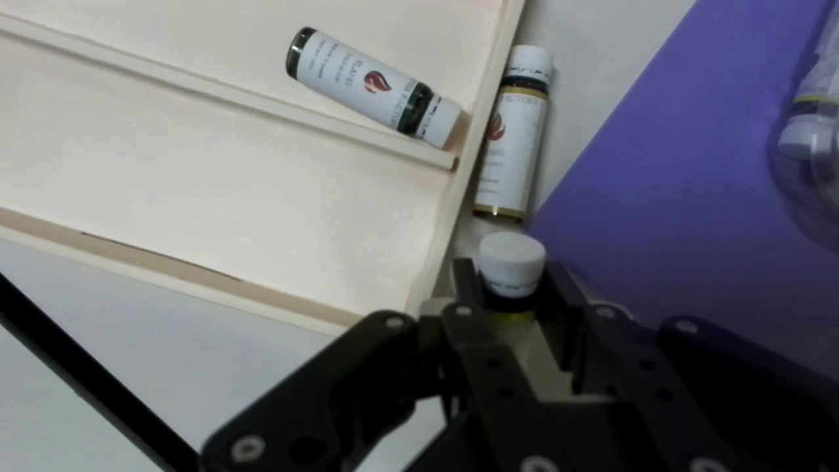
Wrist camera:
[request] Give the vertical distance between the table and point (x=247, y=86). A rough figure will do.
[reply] 0 in
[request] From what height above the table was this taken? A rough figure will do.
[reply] 9 in
